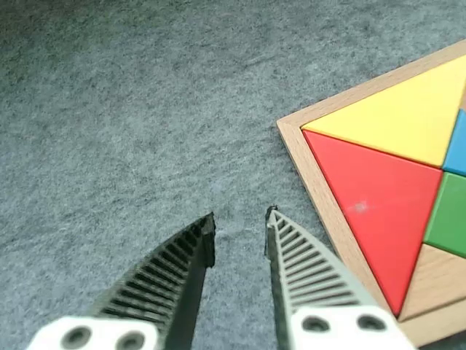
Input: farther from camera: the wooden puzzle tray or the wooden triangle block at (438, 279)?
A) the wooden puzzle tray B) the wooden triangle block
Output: A) the wooden puzzle tray
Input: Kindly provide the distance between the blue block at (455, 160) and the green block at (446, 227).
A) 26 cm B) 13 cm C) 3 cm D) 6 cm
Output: C) 3 cm
